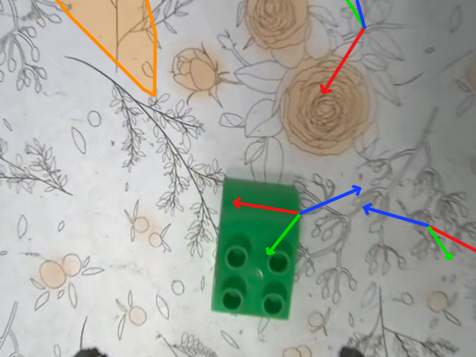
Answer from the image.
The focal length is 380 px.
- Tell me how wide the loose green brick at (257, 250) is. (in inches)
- 1.2 inches
